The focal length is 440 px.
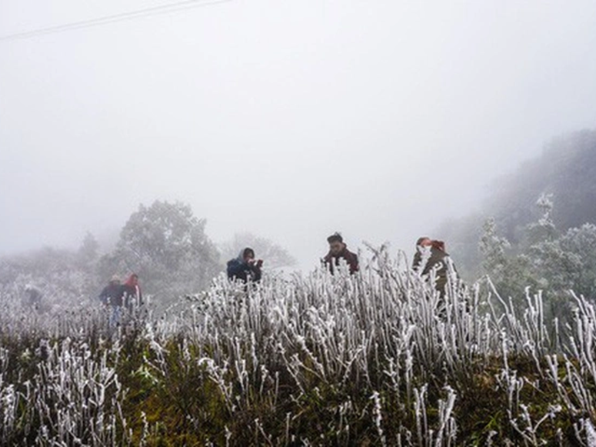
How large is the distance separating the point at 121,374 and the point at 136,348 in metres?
0.71

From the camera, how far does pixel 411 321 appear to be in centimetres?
238

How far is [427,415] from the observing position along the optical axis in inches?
74.9

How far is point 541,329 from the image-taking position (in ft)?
6.52

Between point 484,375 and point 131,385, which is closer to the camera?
point 484,375

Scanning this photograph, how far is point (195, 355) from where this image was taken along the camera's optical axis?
3129mm

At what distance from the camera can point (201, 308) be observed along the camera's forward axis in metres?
3.43

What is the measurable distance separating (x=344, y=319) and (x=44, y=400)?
5.42ft

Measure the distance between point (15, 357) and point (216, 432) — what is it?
3.26 meters

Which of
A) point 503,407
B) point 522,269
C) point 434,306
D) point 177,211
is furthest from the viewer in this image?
point 177,211

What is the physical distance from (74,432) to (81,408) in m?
0.15

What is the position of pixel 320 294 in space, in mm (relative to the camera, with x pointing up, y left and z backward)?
(-514, -161, -3166)

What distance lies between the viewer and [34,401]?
2.54 metres

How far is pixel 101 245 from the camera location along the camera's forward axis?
53.4 m

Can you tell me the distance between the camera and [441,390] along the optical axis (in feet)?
6.43

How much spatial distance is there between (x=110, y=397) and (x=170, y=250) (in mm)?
23368

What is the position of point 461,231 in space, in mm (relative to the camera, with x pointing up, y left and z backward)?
(-920, -17361, -46360)

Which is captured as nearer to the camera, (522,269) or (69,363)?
(69,363)

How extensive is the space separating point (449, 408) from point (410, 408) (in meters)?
0.46

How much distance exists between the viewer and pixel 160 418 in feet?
7.88

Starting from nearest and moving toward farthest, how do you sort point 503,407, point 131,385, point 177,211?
point 503,407 < point 131,385 < point 177,211

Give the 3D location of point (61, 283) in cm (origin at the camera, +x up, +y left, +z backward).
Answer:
(-380, 1496, -2764)
